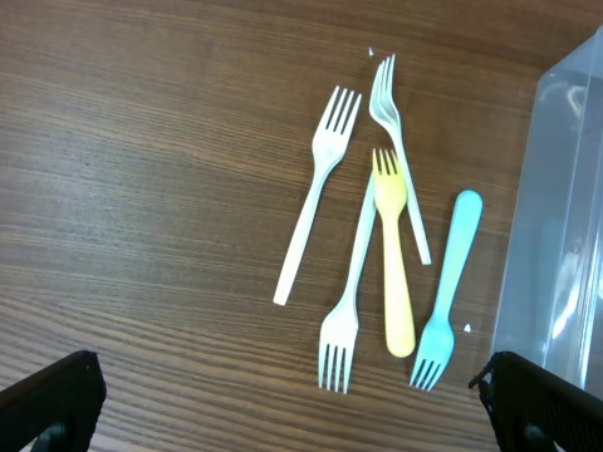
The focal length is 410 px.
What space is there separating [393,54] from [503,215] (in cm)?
15.7

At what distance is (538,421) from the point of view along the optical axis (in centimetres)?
7.8

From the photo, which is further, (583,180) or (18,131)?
(18,131)

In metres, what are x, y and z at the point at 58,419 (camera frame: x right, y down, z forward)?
(-0.048, 0.038, 0.079)

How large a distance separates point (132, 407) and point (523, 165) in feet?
1.15

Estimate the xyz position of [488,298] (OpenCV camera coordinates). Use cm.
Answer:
(14.4, 5.6, 31.4)

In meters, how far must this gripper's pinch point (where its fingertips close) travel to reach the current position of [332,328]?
0.21

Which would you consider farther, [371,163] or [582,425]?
[371,163]

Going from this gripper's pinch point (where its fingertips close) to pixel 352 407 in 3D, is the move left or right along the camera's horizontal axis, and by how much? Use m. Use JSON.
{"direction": "right", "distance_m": 0.039}

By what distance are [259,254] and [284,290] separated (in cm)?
3.3

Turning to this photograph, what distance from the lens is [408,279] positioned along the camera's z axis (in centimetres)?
31.2

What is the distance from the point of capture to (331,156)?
1.037 feet

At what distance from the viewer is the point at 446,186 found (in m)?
0.32

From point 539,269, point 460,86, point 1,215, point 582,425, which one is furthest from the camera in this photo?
point 460,86

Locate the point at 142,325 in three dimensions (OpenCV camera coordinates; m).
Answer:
(-0.114, 0.071, 0.289)

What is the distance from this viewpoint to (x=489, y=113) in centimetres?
33.5

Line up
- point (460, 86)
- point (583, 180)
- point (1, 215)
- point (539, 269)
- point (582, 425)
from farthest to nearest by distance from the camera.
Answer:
1. point (460, 86)
2. point (539, 269)
3. point (1, 215)
4. point (583, 180)
5. point (582, 425)

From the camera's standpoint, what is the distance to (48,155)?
300 mm

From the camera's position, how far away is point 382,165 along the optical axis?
0.32m

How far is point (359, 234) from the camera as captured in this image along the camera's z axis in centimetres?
31.0

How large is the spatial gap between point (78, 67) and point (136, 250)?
0.494 ft

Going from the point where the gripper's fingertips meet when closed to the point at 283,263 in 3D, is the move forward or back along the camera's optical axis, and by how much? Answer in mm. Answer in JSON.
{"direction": "forward", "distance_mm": 209}

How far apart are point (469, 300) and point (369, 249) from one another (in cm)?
8.6

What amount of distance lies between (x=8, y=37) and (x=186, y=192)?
0.19 meters

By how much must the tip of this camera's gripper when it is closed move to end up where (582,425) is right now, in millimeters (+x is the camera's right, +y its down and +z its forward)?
(47, -2, -30)

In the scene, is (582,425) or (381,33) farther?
(381,33)

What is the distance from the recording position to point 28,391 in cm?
7.1
